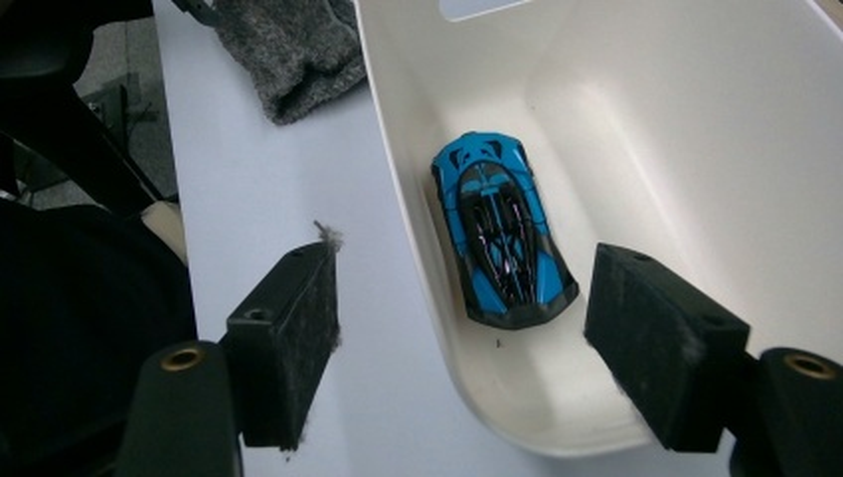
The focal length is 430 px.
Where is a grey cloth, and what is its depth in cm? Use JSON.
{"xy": [289, 50], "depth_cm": 34.8}
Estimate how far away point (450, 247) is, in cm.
31.1
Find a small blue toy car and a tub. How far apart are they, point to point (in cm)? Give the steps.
Small blue toy car: pixel (504, 229), depth: about 27.6 cm
Tub: pixel (694, 150), depth: about 28.6 cm
Offset in the image plane: about 14.0 cm
Depth offset = 28.6 - 27.6 = 1.0 cm
Total distance = sqrt(offset in the image plane^2 + depth offset^2) = sqrt(14.0^2 + 1.0^2) = 14.0 cm
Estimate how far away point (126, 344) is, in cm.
37.5
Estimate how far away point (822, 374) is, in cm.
6.2
